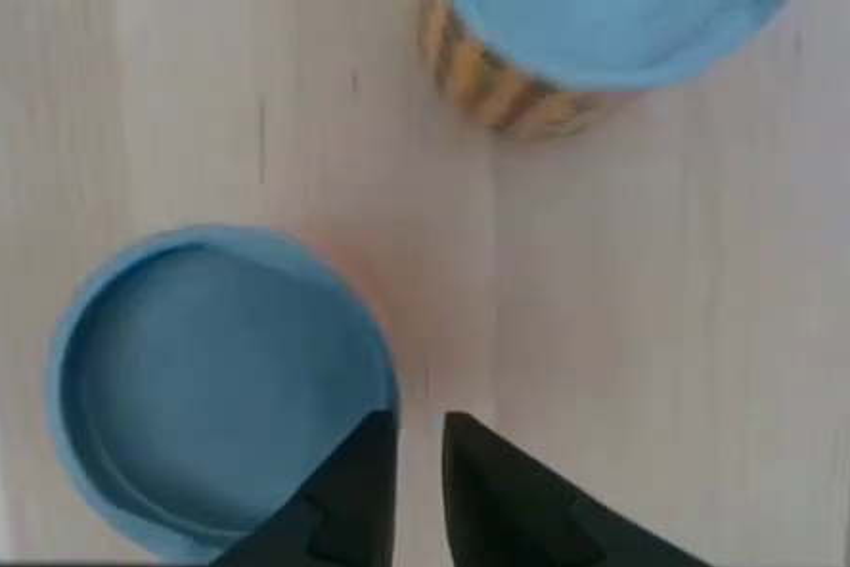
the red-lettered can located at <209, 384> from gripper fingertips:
0.043 meters
